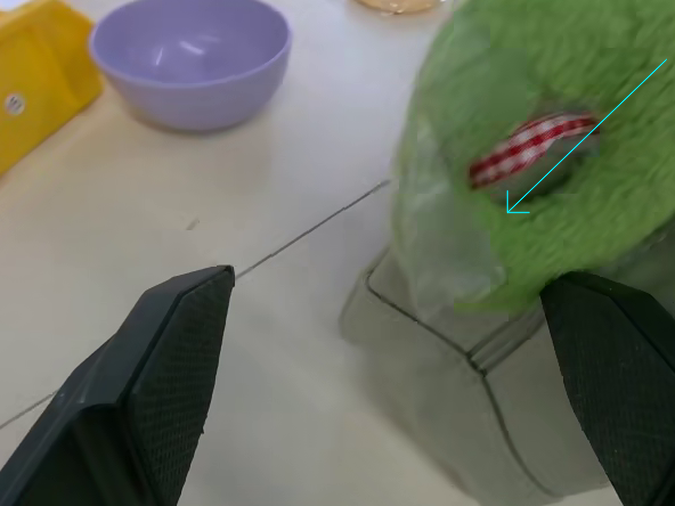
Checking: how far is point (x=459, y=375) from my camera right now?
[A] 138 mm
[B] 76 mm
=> A
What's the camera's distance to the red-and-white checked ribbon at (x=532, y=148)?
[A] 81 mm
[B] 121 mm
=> A
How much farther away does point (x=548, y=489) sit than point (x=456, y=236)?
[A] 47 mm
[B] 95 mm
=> A
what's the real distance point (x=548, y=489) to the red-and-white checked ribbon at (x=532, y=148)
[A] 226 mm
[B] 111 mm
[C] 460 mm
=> B
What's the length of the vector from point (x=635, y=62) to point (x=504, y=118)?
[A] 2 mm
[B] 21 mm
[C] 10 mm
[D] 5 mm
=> B
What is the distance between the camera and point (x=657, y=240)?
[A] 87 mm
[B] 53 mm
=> A
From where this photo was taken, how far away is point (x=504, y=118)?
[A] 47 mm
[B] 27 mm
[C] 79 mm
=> C
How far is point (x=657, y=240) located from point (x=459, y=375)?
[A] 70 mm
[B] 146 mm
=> A
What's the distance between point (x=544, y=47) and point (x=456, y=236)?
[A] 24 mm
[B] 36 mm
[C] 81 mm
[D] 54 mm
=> B
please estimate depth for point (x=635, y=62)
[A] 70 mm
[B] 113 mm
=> A
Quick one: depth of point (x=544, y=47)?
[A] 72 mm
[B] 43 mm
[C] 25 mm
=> A
